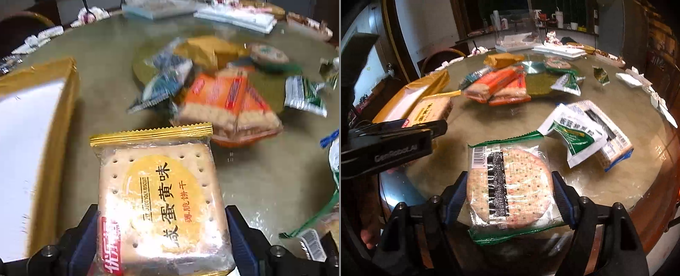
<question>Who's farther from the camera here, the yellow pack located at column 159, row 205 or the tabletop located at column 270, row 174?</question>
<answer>tabletop</answer>
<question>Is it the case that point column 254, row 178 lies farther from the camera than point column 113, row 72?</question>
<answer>No.</answer>
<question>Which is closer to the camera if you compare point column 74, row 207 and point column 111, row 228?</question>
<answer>point column 111, row 228</answer>
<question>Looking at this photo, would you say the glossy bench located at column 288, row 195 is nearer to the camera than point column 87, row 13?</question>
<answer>Yes.</answer>
